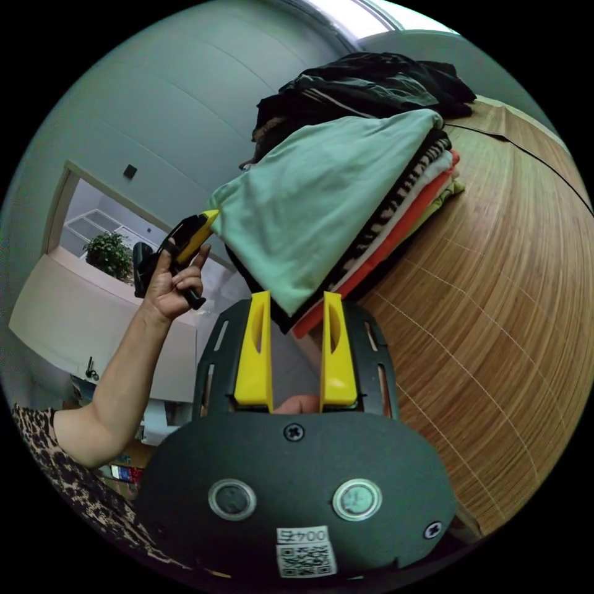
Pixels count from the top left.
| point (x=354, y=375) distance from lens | 6.8 cm |
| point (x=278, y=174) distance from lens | 20.5 cm |
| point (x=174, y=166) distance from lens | 94.5 cm |
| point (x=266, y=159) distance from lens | 22.3 cm |
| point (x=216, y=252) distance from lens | 159.4 cm |
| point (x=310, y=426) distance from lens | 4.6 cm |
